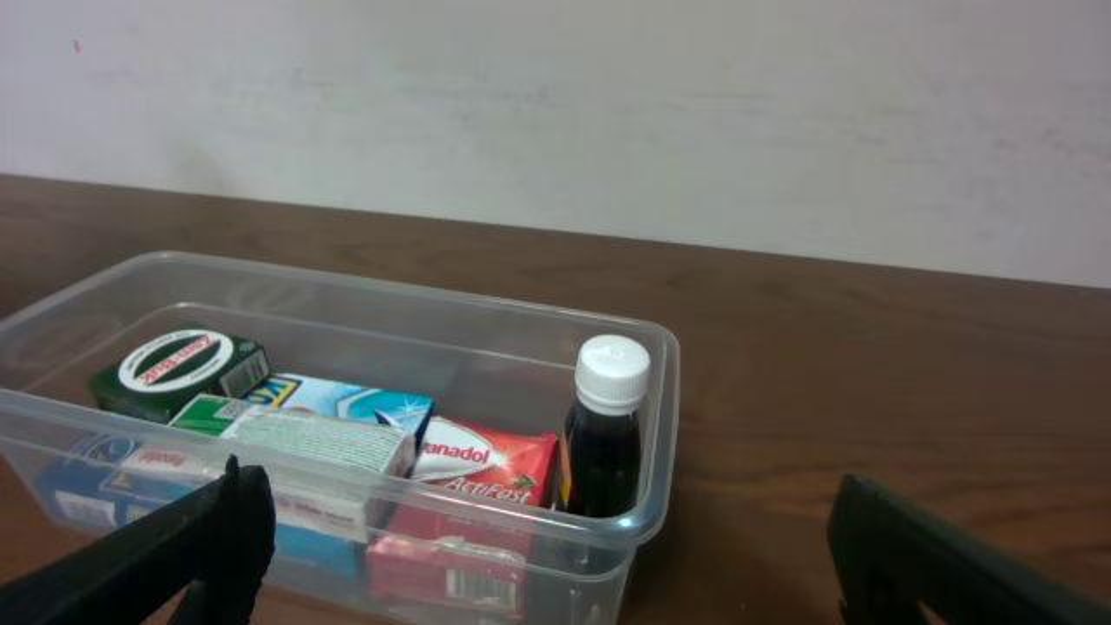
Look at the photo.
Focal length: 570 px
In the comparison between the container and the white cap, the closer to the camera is the white cap.
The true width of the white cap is 2.8 centimeters.
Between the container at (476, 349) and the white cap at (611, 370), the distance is 12.0 centimeters.
